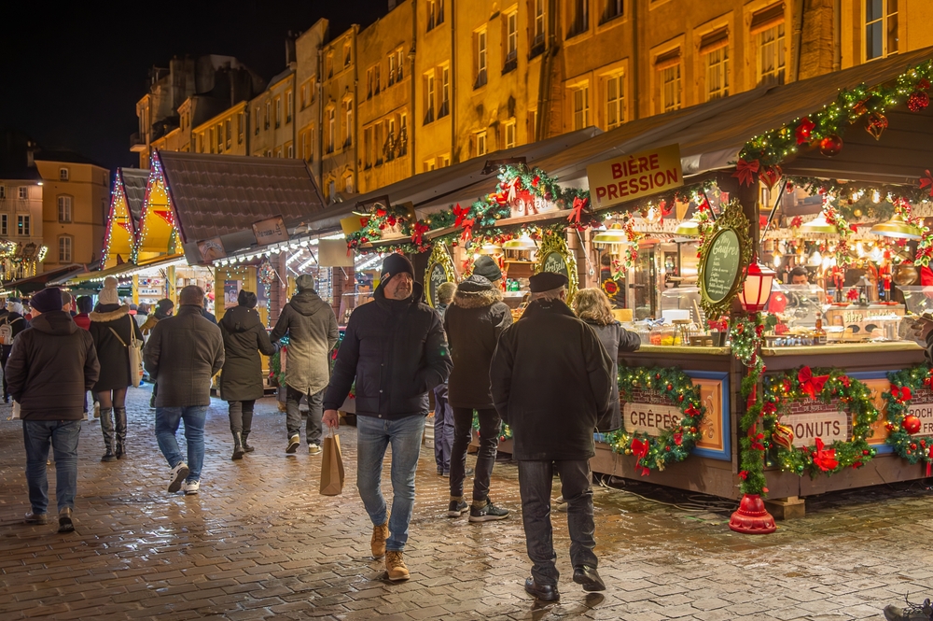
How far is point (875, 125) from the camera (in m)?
7.836
